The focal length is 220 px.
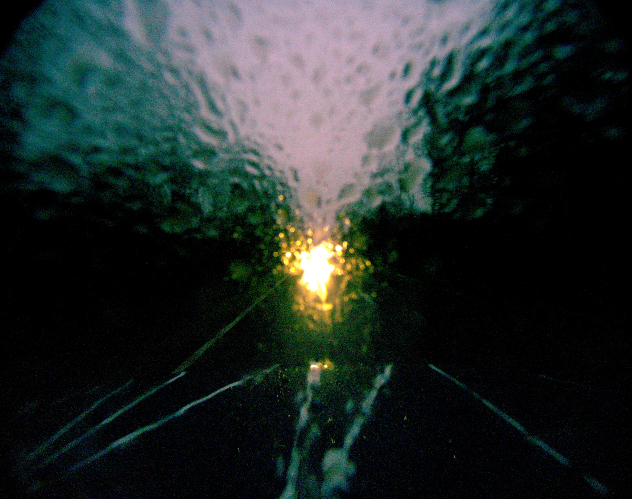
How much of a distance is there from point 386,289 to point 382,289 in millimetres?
172

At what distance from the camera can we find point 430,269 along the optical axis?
2165 centimetres

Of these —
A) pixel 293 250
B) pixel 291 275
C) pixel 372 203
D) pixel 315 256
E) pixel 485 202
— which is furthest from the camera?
pixel 293 250

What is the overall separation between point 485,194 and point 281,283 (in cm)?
1711

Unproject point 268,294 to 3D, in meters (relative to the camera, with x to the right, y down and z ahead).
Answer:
(-1.86, 1.64, 8.50)

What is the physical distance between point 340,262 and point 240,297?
18341mm

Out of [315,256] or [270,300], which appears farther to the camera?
[315,256]

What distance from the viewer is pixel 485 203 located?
56.8ft

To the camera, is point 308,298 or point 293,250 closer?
point 308,298

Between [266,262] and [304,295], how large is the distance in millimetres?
24311

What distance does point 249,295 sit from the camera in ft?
28.3

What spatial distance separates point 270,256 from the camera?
37037 mm

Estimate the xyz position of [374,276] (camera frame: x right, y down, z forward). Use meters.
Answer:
(3.43, 1.46, 13.21)

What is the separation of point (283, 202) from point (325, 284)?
43261mm

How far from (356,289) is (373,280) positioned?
2.84m

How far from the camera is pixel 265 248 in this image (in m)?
37.5

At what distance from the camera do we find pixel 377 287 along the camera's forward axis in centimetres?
962

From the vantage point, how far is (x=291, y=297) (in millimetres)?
7825

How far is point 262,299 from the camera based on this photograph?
24.7ft

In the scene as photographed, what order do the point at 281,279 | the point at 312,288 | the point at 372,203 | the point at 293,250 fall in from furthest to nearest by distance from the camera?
1. the point at 293,250
2. the point at 372,203
3. the point at 281,279
4. the point at 312,288

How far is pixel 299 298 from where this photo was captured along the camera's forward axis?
7.55 m

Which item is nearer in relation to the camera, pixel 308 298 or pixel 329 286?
pixel 308 298

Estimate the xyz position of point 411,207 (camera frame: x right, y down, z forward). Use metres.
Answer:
(17.12, -8.07, 40.32)
